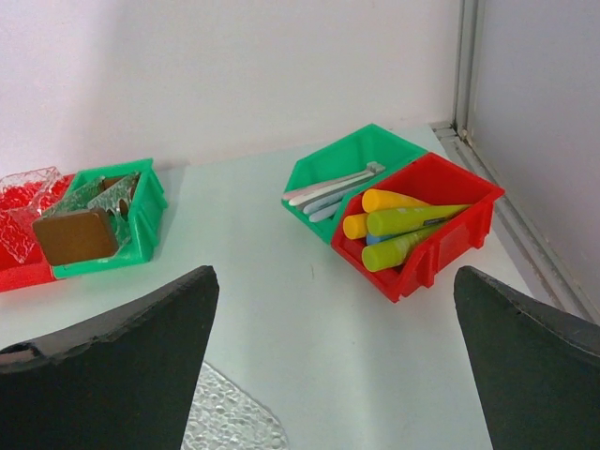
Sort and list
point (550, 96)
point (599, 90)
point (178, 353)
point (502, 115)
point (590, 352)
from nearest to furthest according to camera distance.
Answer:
point (590, 352) → point (178, 353) → point (599, 90) → point (550, 96) → point (502, 115)

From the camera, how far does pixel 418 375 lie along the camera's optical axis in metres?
0.389

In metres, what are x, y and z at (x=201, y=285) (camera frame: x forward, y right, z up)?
(0.135, -0.032, -0.020)

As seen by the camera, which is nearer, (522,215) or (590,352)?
(590,352)

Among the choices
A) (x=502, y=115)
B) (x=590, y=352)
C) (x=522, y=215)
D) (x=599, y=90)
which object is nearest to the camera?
(x=590, y=352)

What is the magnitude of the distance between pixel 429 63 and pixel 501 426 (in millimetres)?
694

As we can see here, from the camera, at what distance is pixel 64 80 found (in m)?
0.674

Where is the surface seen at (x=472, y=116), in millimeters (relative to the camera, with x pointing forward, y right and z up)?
(716, 317, 199)

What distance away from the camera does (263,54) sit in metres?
0.663

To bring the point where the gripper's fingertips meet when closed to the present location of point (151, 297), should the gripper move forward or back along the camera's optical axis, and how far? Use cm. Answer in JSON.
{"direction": "back", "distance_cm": 3.7}

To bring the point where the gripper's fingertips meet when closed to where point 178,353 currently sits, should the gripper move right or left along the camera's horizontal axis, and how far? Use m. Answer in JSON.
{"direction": "left", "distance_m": 0.047}

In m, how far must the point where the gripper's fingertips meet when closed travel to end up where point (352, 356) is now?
0.300

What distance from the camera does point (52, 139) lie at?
73.7cm

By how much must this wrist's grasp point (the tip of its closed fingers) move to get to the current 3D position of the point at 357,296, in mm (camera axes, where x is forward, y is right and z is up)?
(324, 56, -67)

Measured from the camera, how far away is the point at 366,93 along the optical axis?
0.714m

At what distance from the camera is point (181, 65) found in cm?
66.8

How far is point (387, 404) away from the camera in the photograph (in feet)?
1.232

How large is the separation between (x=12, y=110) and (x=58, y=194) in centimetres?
20.6

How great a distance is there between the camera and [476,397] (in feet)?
1.186

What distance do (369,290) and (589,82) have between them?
33.3cm

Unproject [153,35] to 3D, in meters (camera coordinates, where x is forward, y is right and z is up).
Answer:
(0.636, -0.223, 0.290)

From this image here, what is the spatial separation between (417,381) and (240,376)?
18.3 cm

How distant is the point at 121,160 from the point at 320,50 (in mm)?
412

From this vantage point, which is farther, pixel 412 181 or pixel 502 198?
pixel 502 198

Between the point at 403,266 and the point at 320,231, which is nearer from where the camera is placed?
the point at 403,266

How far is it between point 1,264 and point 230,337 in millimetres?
379

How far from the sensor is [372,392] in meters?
0.388
